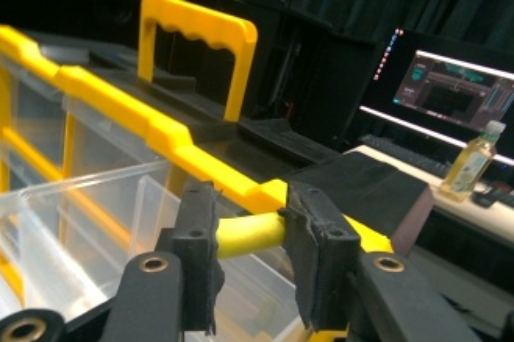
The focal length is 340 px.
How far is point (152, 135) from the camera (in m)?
0.206
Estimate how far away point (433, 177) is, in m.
1.168
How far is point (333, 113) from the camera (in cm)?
163.1
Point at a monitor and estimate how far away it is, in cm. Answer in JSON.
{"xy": [456, 86], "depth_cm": 128.0}
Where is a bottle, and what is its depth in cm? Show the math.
Position in the image: (472, 160)
Opposite edges: (449, 197), (497, 121)
Size in pixels = sqrt((497 - 449)^2 + (197 - 121)^2) = 90 px
Real size ≈ 24.9 cm
Depth = focal length * real size / size in pixels = 340 * 24.9 / 90 = 94.1 cm
